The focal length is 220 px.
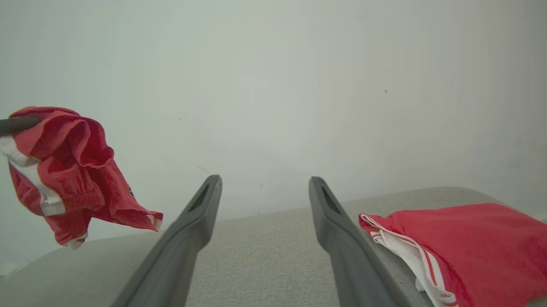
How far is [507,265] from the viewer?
218 millimetres

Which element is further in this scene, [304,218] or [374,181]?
[374,181]

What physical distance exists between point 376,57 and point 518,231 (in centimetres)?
45.8

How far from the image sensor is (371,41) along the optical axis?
565 mm

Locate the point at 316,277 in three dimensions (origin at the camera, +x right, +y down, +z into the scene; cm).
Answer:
(5.5, 15.8, 27.6)

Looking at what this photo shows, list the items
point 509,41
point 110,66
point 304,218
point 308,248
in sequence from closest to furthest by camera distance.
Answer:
1. point 308,248
2. point 304,218
3. point 509,41
4. point 110,66

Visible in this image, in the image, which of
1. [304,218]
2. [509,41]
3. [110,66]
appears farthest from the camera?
[110,66]

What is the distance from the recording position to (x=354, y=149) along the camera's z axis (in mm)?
626

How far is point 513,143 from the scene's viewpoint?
580 millimetres

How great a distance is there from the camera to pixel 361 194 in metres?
0.653

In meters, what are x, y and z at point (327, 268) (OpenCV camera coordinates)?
(0.072, 0.151, 0.288)

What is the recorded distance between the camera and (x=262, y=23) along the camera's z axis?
58.4 cm

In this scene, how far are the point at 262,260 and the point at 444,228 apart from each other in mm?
246

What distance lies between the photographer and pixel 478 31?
53.1 centimetres

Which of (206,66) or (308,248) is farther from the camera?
(206,66)

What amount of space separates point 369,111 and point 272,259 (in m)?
0.459

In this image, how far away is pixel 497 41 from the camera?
0.530 metres

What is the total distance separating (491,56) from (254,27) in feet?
1.895

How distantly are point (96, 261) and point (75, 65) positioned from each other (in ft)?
1.881

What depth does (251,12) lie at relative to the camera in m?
0.581

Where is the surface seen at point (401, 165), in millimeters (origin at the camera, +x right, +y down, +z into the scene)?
(352, 33, 624)

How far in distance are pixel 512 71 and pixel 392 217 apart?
1.782ft
